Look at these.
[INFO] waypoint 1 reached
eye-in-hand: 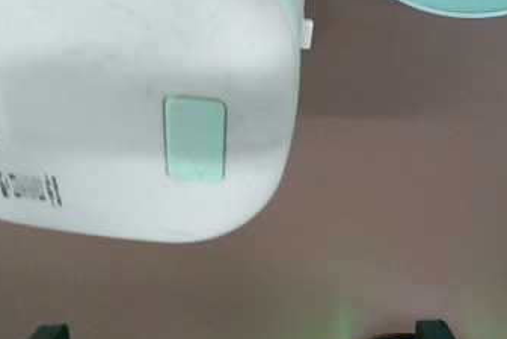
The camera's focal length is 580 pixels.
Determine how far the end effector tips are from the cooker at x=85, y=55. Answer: ~12.7 cm
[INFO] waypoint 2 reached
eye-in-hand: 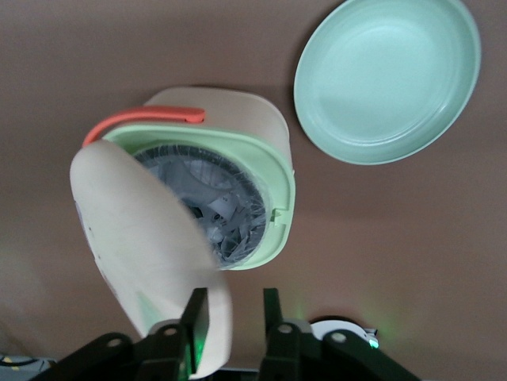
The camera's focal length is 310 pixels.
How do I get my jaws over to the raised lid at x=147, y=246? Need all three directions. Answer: left by 5.4 cm, then up by 1.8 cm, then forward by 2.3 cm
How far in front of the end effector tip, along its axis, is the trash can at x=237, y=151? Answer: ~10.4 cm
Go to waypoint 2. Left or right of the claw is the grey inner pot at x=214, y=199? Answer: left
